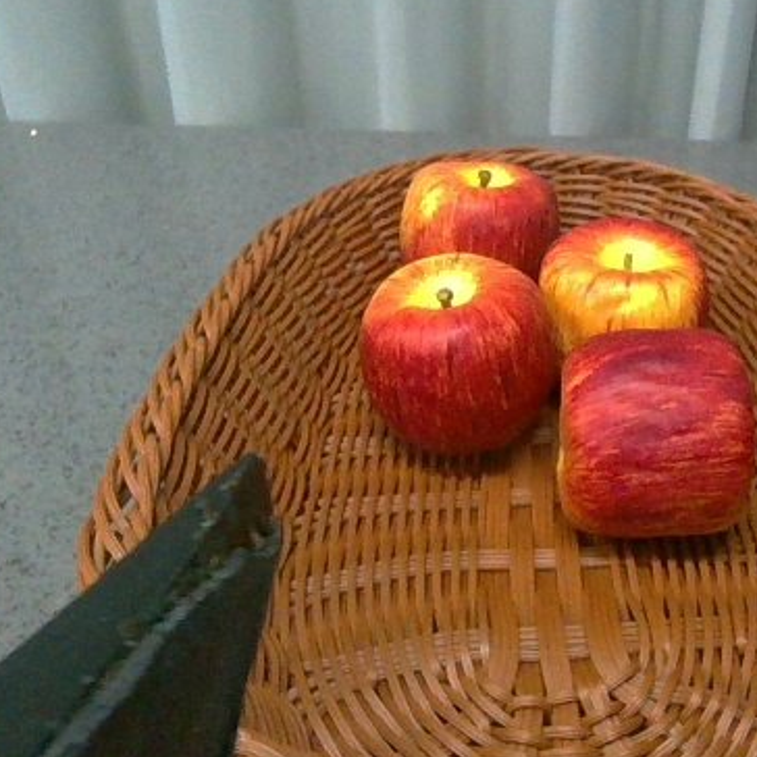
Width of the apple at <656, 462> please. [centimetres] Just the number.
5.8

